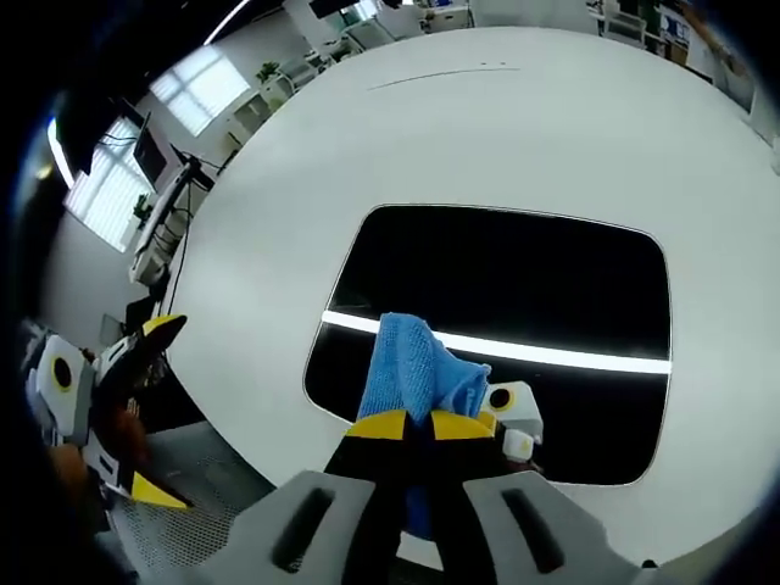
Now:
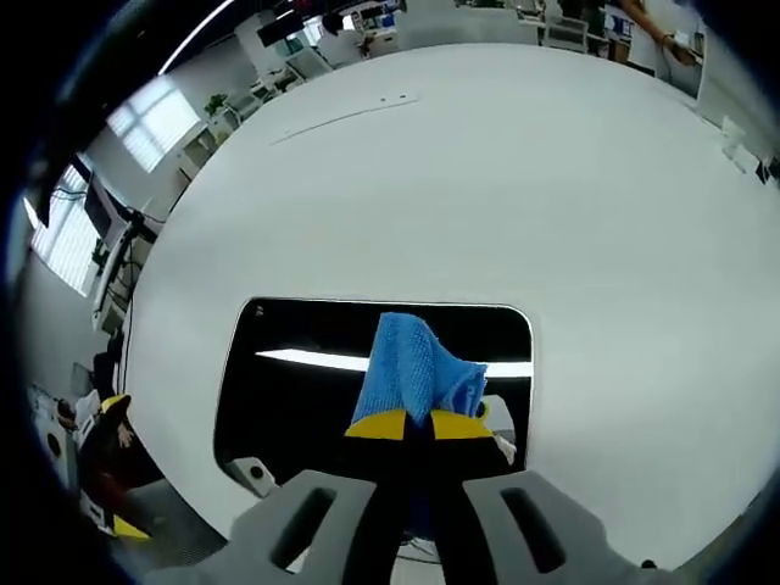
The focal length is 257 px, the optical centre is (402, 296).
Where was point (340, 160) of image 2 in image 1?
[450, 106]
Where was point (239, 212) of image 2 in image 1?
[334, 145]
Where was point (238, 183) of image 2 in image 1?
[323, 124]
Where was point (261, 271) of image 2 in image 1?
[381, 189]
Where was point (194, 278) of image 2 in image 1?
[278, 205]
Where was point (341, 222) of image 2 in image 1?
[472, 153]
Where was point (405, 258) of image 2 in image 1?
[545, 187]
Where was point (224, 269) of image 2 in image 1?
[325, 192]
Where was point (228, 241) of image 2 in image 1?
[325, 169]
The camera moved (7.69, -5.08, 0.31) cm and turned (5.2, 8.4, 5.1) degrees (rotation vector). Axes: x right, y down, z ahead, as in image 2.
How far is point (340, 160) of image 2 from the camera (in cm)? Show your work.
Same point in image 1: (450, 106)
Lens distortion: too large to triangulate
Depth ≈ 27.8 cm
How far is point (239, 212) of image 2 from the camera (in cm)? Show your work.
Same point in image 1: (334, 145)
Lens distortion: too large to triangulate
Depth ≈ 29.8 cm
